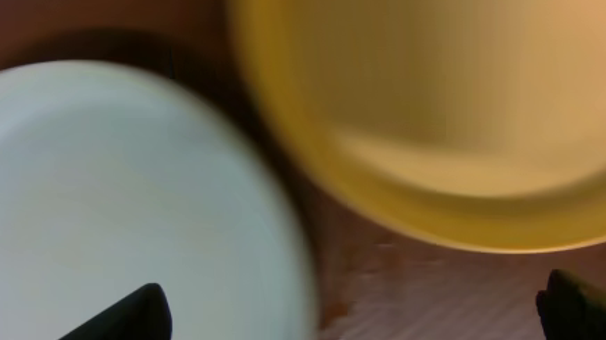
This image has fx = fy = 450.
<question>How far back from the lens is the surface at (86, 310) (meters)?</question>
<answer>0.198 meters</answer>
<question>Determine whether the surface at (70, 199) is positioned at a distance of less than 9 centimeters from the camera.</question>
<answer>No</answer>
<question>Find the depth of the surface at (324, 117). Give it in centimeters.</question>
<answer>17.4 centimeters</answer>
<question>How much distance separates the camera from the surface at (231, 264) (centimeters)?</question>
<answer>18.3 centimeters</answer>
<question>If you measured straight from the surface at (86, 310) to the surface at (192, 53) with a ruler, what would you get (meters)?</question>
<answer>0.116 meters</answer>
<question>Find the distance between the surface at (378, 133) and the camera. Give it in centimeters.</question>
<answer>17.0 centimeters</answer>
